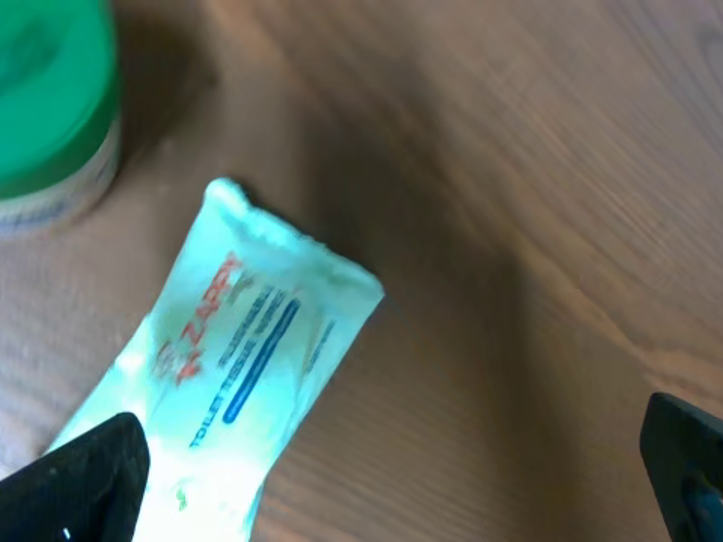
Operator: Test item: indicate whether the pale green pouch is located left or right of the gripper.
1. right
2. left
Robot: 2
